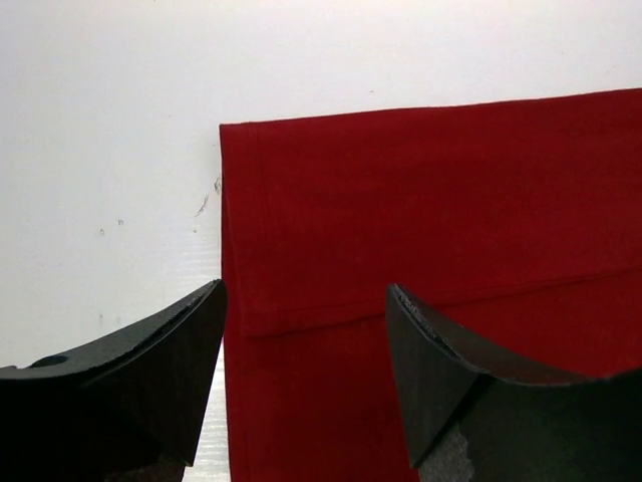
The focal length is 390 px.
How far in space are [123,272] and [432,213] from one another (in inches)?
7.73

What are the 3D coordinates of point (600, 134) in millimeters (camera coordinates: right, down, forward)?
(195, -76, 270)

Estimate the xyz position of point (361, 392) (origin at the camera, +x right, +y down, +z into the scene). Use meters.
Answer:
(0.024, 0.083, 0.218)

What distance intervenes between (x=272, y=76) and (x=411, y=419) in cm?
25.3

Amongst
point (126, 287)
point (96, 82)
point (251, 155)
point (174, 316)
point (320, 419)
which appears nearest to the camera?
point (174, 316)

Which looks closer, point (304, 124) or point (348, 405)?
point (348, 405)

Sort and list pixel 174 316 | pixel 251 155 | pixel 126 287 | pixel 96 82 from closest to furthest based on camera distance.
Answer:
pixel 174 316, pixel 126 287, pixel 251 155, pixel 96 82

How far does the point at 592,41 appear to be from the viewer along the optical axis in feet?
0.978

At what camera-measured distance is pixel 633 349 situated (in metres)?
0.227

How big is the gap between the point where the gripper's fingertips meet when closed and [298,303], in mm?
83

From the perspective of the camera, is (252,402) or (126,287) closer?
(252,402)

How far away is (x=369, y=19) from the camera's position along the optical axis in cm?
30.3

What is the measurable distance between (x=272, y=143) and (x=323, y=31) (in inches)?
4.23

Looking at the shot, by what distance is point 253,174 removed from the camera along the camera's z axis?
0.839 ft

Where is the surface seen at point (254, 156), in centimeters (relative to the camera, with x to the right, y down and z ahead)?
(-4.3, -5.8, 26.0)

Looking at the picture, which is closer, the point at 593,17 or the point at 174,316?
the point at 174,316

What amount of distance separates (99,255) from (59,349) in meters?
0.059

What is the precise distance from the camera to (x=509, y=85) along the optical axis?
28.5cm

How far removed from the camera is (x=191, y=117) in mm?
275

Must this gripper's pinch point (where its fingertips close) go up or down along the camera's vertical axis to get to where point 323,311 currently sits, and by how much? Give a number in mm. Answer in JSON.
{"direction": "down", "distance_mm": 22}

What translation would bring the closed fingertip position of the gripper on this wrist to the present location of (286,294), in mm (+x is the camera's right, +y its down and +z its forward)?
(-14, 12, 83)

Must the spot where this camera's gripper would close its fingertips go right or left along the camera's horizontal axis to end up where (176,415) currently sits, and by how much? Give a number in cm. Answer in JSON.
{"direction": "left", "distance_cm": 3.1}

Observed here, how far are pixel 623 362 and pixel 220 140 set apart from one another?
11.11 inches

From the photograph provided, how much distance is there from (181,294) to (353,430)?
127 mm

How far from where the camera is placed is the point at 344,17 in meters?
0.303

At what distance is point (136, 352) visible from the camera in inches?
3.19

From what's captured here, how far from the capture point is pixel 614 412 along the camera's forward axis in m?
0.039
